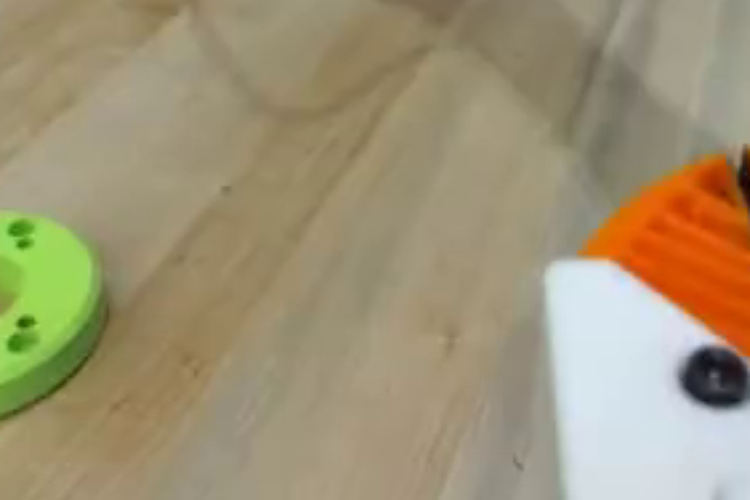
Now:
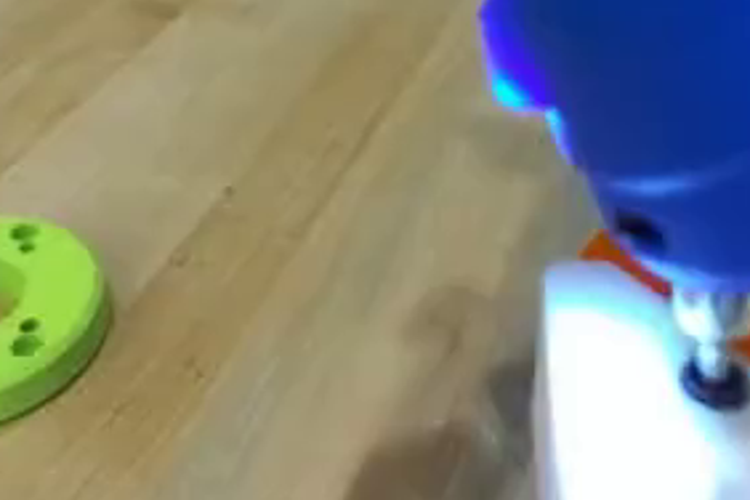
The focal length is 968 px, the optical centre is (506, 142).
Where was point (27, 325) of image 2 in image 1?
[24, 322]
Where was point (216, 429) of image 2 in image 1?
[213, 426]
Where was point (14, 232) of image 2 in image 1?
[12, 228]
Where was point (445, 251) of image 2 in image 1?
[443, 250]
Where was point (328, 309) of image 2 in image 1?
[326, 308]
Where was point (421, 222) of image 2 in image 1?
[419, 221]
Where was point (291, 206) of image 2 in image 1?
[289, 204]
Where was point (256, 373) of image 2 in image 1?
[253, 371]
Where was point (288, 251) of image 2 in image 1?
[286, 249]
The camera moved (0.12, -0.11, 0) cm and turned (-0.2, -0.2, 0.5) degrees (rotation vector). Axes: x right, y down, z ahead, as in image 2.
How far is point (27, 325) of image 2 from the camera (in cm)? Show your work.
Same point in image 1: (24, 322)
Lens distortion: small
With the camera's turn undone = (24, 322) rotated by (0.2, 0.2, -0.5) degrees = (30, 322)
Parallax in x = 30 − 27 = 3 px, too small to triangulate
Estimated depth ≈ 32.9 cm
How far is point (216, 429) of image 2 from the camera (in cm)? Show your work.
Same point in image 1: (213, 426)
Lens distortion: small
With the camera's turn undone = (213, 426) rotated by (0.2, 0.2, -0.5) degrees = (219, 425)
Parallax in y = 425 − 429 = -4 px, too small to triangulate
Estimated depth ≈ 32.3 cm
